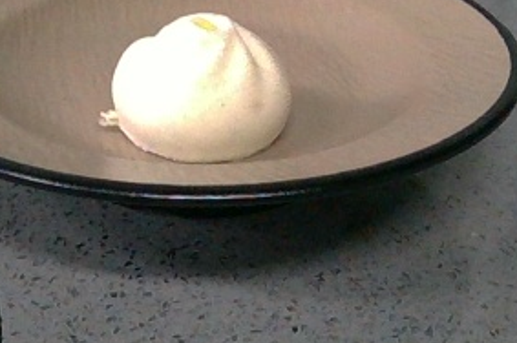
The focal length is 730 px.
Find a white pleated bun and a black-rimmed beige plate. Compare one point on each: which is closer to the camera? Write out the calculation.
White pleated bun: at (200, 84), depth ~ 21.3 cm
Black-rimmed beige plate: at (404, 50), depth ~ 27.9 cm
Depths: 21.3 < 27.9
Closer to the camera: white pleated bun
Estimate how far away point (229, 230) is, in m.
0.237
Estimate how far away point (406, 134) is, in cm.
20.7
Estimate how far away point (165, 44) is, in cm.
22.2
